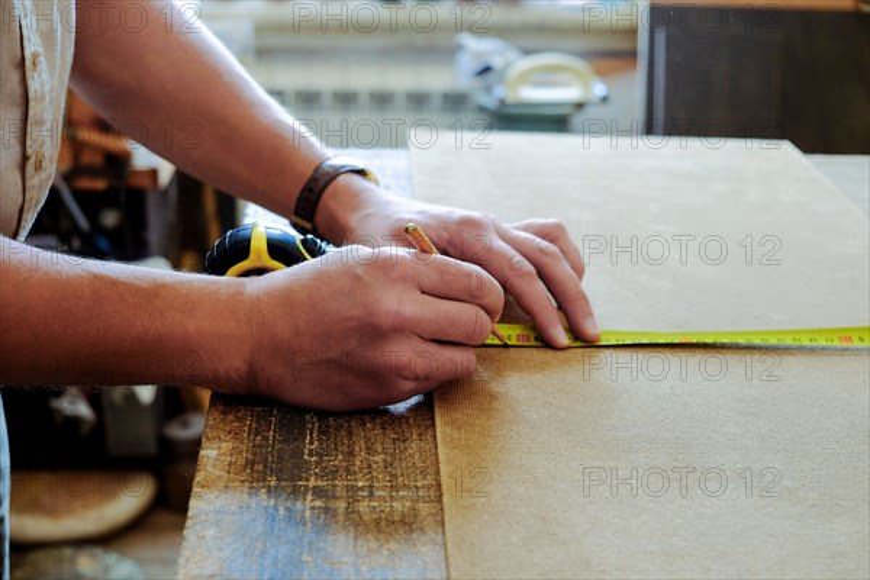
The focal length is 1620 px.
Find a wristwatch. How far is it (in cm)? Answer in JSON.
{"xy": [319, 187], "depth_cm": 109.3}
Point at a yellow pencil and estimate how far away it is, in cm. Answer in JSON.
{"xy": [431, 250], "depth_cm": 96.1}
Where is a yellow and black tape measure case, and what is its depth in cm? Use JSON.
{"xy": [261, 251], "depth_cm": 97.2}
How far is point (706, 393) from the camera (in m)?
0.934
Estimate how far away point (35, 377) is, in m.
0.873
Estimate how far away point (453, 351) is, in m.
0.919
